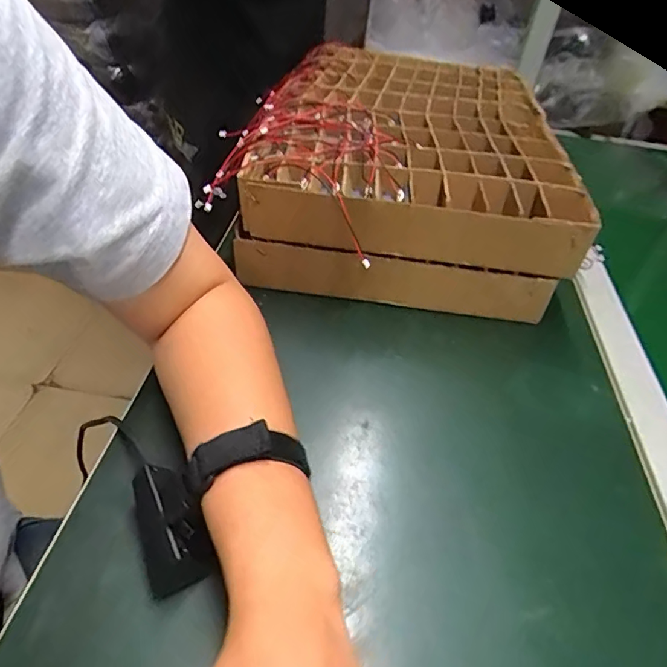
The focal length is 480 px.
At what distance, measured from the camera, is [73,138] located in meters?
0.238

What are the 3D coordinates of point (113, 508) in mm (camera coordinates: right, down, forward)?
(-139, 111, 307)

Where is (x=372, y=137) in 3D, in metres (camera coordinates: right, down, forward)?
(0.038, -0.193, 0.475)

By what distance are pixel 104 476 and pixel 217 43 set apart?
66.8cm

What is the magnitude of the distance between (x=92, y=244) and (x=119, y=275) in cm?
2.9

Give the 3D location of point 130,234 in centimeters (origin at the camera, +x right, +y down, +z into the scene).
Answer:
(-11.6, -5.7, 27.7)

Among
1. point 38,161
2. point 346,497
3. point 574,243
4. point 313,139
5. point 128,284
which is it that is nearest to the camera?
point 38,161

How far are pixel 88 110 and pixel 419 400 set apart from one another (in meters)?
0.304

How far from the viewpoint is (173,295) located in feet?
1.144

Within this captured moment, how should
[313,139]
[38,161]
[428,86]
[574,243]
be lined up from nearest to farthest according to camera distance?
[38,161]
[574,243]
[313,139]
[428,86]

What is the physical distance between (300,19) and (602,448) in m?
0.638

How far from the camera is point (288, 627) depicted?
209 mm

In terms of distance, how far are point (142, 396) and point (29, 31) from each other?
0.750ft

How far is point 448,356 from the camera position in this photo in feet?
1.443

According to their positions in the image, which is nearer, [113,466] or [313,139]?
[113,466]

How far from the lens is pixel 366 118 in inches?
20.16

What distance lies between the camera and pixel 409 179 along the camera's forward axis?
0.429 m

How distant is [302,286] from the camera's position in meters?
0.464

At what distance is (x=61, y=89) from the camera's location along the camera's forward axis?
23.3 centimetres

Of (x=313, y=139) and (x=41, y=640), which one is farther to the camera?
(x=313, y=139)

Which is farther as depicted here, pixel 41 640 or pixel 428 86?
pixel 428 86

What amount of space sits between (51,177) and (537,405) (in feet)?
1.267

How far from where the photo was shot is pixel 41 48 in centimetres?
22.2
